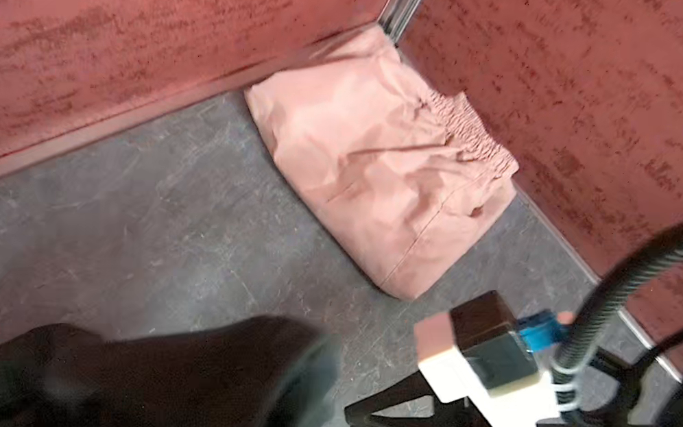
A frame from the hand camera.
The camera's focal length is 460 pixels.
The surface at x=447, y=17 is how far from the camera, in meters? 0.775 meters
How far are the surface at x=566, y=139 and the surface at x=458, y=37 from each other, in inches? 8.2 inches
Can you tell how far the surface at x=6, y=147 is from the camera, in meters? 0.445 meters
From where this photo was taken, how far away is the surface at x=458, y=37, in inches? 30.4 inches
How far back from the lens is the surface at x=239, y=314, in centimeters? 46.6 centimeters
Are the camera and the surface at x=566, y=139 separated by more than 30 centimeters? yes
